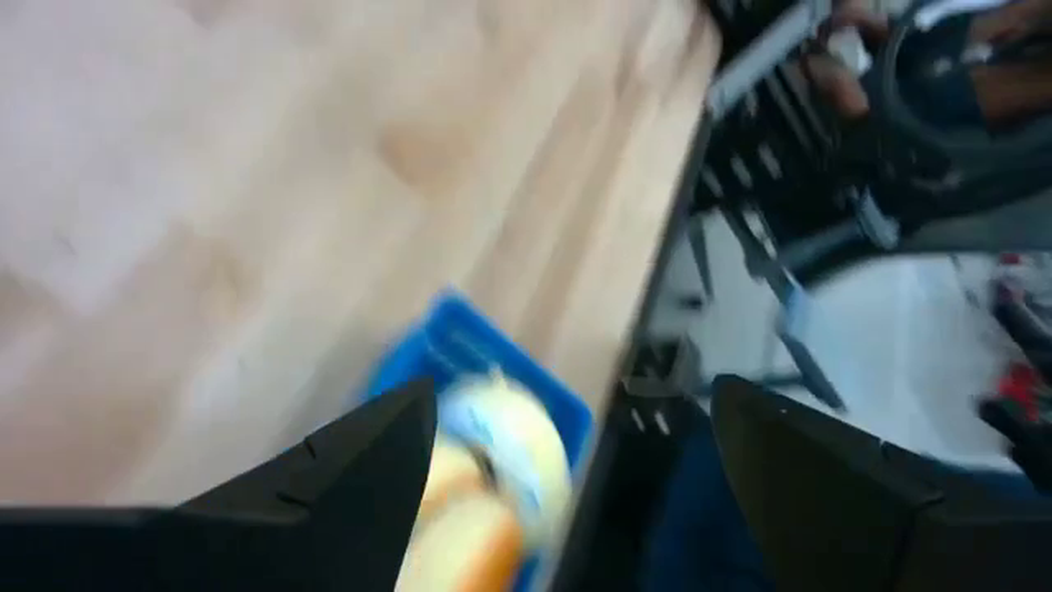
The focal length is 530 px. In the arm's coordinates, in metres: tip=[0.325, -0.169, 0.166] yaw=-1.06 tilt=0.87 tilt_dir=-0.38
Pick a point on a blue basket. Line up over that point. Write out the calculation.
Blue basket: pixel (454, 346)
Going straight down, the gripper lands at: (287, 388)
Gap right in the image ~ 0.062 m
Gap up in the image ~ 0.019 m
Image right, in the arm's axes = (cos(yaw), sin(yaw)) = (cos(-1.06), sin(-1.06)) = (0.489, -0.872)
Image up, in the arm's axes = (-sin(yaw), cos(yaw)) = (0.872, 0.489)
Move = gap right * image right + gap up * image up = 0.062 * (0.489, -0.872) + 0.019 * (0.872, 0.489) = (0.047, -0.045) m
Target = tip + move = (0.325, -0.169) + (0.047, -0.045) = (0.372, -0.214) m
Distance to move = sqrt(0.047**2 + (-0.045)**2) = 0.065 m
Already lined up (within 0.02 m)? 0.065 >= 0.02, so no
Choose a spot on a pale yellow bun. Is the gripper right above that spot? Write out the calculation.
Pale yellow bun: pixel (466, 545)
Going straight down, the gripper lands at: (287, 388)
Gap right in the image ~ 0.038 m
Gap up in the image ~ -0.057 m
Image right, in the arm's axes = (cos(yaw), sin(yaw)) = (cos(-1.06), sin(-1.06)) = (0.489, -0.872)
Image up, in the arm's axes = (-sin(yaw), cos(yaw)) = (0.872, 0.489)
Move = gap right * image right + gap up * image up = 0.038 * (0.489, -0.872) + (-0.057) * (0.872, 0.489) = (-0.031, -0.061) m
Target = tip + move = (0.325, -0.169) + (-0.031, -0.061) = (0.294, -0.230) m
Distance to move = sqrt((-0.031)**2 + (-0.061)**2) = 0.068 m
Lined up (within 0.02 m)? 0.068 >= 0.02, so no
